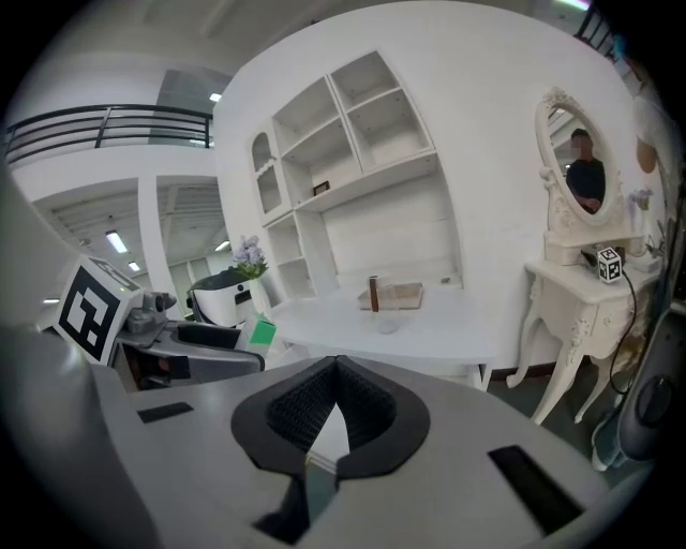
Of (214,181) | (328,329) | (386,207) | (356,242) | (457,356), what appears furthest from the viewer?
(214,181)

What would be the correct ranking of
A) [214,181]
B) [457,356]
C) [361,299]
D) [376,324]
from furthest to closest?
1. [214,181]
2. [361,299]
3. [376,324]
4. [457,356]

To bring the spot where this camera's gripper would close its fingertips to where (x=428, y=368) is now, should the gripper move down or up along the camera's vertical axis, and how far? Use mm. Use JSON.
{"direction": "down", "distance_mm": 187}

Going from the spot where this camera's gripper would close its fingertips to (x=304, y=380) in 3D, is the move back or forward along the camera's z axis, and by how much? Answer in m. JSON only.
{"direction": "back", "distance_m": 0.030}

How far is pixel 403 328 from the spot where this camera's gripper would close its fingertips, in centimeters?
36.5

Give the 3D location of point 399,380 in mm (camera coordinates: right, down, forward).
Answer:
(29, 53, 71)

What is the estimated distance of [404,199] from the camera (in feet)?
2.39

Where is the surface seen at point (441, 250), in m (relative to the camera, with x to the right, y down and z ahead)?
(0.484, -0.118, 0.708)

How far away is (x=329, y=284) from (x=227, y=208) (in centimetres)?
153.0

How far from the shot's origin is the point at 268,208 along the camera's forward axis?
87.4 centimetres

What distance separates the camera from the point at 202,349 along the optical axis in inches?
4.05

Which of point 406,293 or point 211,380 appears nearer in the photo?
point 211,380

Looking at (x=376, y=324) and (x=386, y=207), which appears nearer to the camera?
(x=376, y=324)

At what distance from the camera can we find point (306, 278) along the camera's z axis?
1.15 m

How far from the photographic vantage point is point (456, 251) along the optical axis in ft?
1.99

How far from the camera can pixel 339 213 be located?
92.2 cm

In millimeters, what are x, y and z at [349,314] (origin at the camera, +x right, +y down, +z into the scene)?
(33, 148, 590)

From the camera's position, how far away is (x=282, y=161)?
0.73 meters

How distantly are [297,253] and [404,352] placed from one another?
3.134ft

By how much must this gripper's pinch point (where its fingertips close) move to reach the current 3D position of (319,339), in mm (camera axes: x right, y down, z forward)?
(-57, 142, 362)

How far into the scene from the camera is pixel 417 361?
293mm

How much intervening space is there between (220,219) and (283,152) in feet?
10.33

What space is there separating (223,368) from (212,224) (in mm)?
4175

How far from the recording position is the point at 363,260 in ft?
3.04

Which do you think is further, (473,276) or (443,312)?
(473,276)

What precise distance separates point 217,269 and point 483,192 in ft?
19.43

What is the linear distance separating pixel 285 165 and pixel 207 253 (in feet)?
16.68
